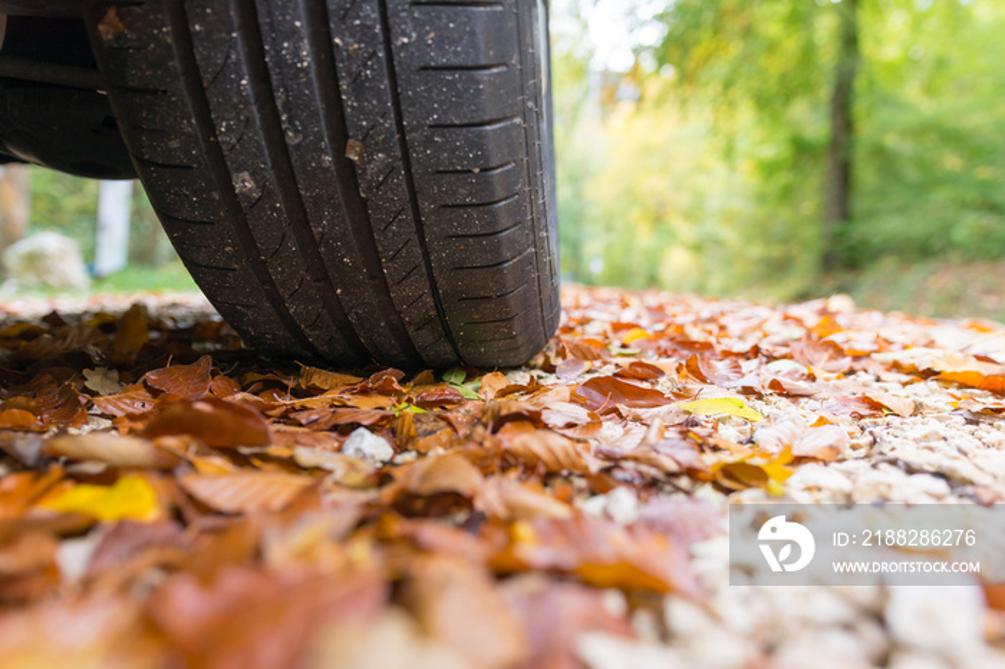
Between the yellow leaf seen at (x=108, y=500) and the tread groove seen at (x=477, y=124), the one closer to the camera is the yellow leaf.
Out of the rock seen at (x=936, y=618) and point (x=388, y=194), the one further from the camera is point (x=388, y=194).
Of the brown leaf seen at (x=600, y=554) and point (x=251, y=444), the one in front from the camera's view is the brown leaf seen at (x=600, y=554).
The z-distance from the camera to point (x=195, y=164) is 29.2cm.
From where the picture was taken, point (x=396, y=82) is about 27.6cm away.
